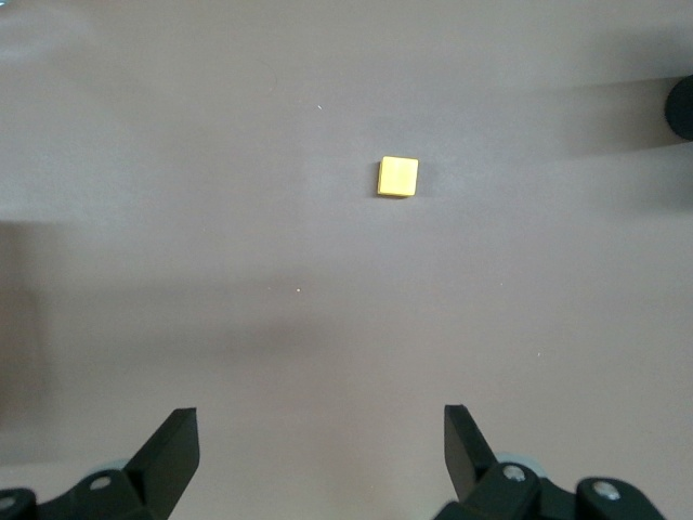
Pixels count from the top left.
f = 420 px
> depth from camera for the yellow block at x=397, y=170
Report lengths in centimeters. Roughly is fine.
58 centimeters, roughly.
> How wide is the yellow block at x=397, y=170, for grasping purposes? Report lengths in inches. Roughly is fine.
Roughly 2 inches.
